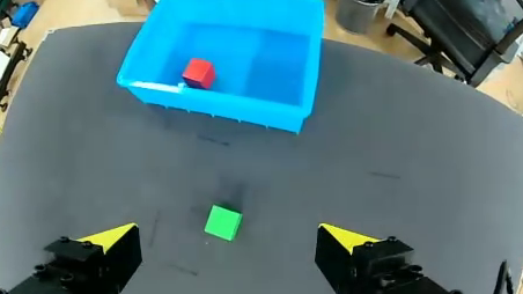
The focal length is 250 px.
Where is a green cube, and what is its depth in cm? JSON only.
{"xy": [222, 225], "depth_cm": 23.7}
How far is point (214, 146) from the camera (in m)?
0.292
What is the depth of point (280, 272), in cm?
24.1
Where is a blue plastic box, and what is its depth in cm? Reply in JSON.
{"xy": [258, 37], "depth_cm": 32.8}
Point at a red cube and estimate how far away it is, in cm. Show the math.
Position in the image: (199, 74)
Edges: (185, 70), (214, 77)
Apparent size = √((214 - 185)² + (77 - 70)²) = 30 px
Actual size ≈ 3.8 cm
Depth = focal length · actual size / apparent size = 250 · 3.8 / 30 = 31.7 cm
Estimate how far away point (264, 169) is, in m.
0.276
